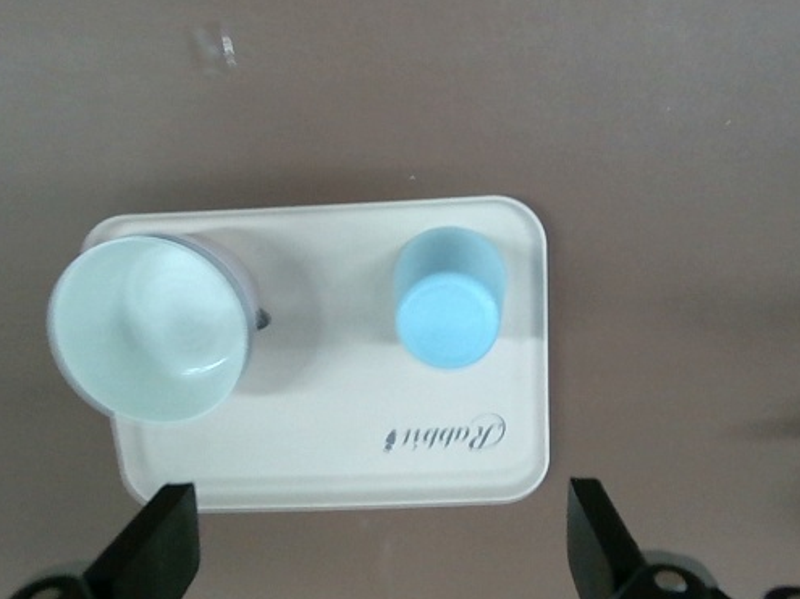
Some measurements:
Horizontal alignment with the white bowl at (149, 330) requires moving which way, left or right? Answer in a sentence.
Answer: To reach the white bowl, the hand has to go left.
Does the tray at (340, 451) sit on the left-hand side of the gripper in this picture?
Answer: Yes
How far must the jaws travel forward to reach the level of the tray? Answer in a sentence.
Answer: Projected onto the approach axis, the distance from the fingertips to the tray comes to 280mm.
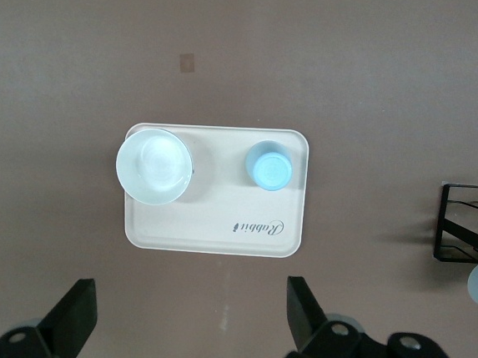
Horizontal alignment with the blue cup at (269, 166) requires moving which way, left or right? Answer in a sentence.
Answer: To reach the blue cup at (269, 166), the hand has to go right.
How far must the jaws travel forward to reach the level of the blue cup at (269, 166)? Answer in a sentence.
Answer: Projected onto the approach axis, the distance from the fingertips to the blue cup at (269, 166) comes to 291mm.
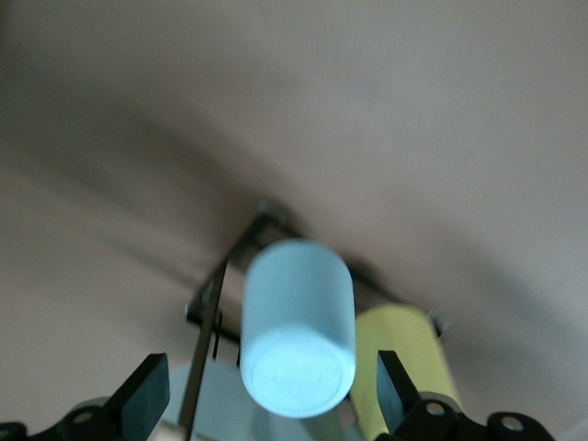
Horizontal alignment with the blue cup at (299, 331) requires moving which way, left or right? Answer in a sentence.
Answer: To reach the blue cup at (299, 331), the hand has to go right.
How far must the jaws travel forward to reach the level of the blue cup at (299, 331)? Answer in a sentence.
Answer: Projected onto the approach axis, the distance from the fingertips to the blue cup at (299, 331) comes to 9mm.
